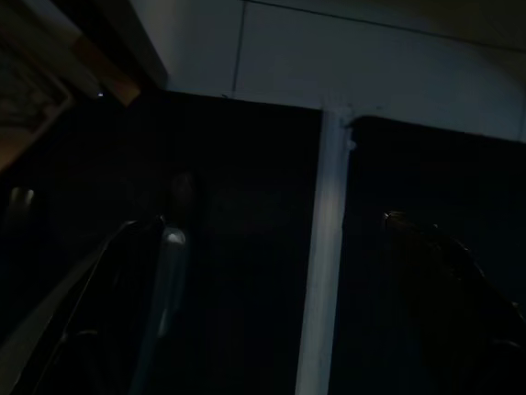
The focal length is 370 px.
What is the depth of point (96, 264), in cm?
7.9
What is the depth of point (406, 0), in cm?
76.7
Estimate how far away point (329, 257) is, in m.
0.652
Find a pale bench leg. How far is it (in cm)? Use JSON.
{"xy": [319, 259], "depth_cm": 65.3}
